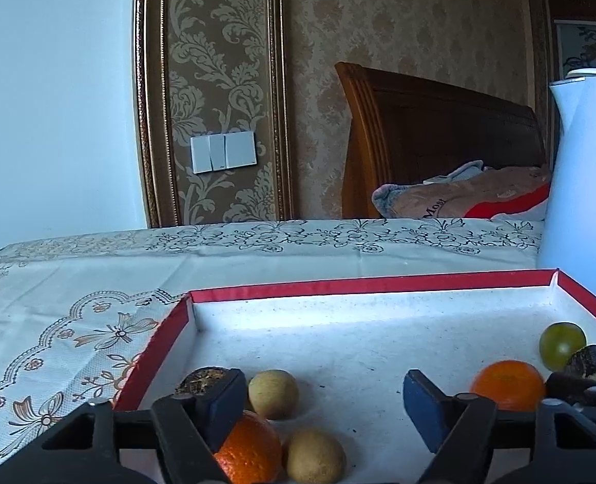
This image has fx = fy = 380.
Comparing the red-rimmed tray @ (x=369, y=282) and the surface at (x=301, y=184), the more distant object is the surface at (x=301, y=184).
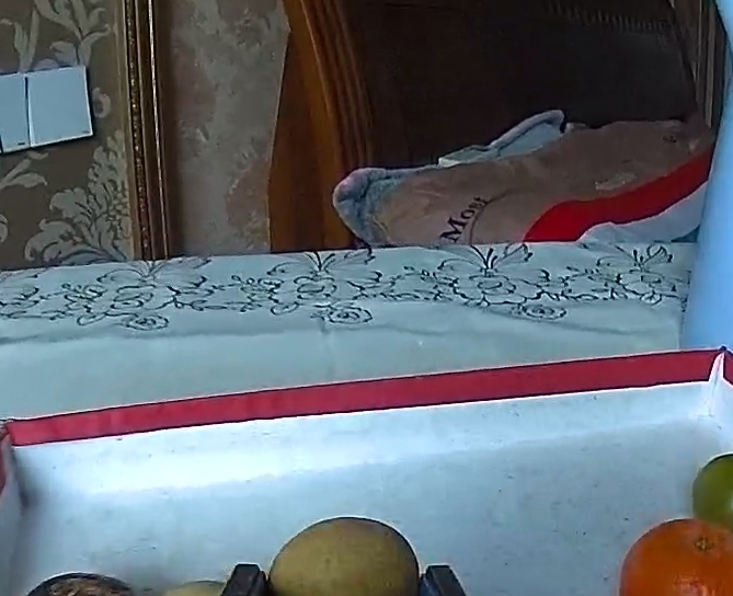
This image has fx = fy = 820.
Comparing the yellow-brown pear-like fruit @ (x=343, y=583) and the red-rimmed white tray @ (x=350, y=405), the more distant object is the red-rimmed white tray.
